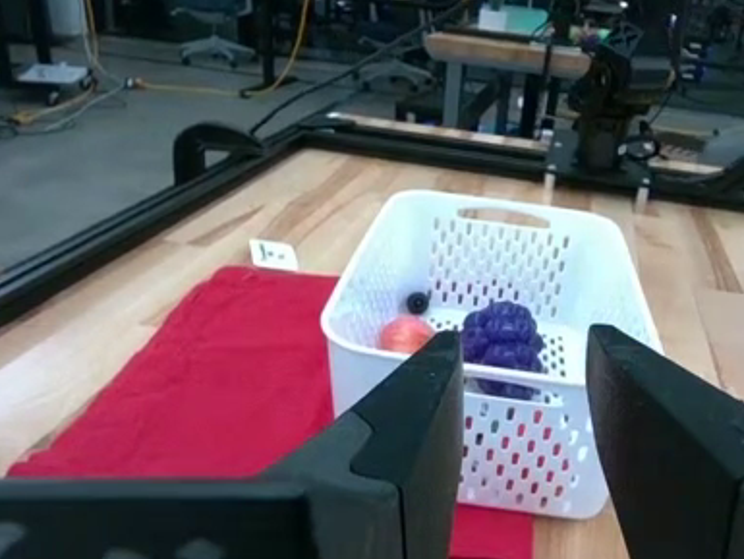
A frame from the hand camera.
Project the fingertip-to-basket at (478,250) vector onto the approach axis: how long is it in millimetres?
332
